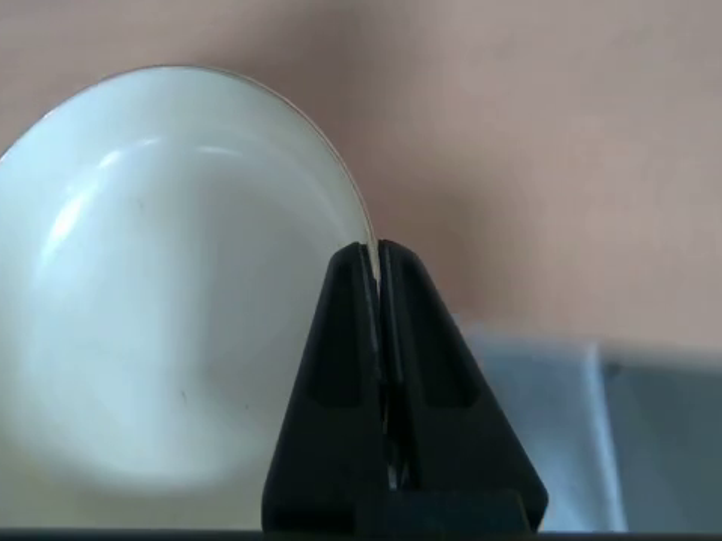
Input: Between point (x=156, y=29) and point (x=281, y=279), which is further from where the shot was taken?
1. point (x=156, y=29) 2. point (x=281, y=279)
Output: 1.
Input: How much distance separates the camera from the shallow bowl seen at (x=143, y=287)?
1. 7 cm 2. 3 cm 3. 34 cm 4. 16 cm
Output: 4.
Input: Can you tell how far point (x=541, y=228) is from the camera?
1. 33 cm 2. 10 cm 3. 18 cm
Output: 3.
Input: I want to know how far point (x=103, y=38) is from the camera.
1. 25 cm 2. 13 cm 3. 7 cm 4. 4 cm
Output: 1.
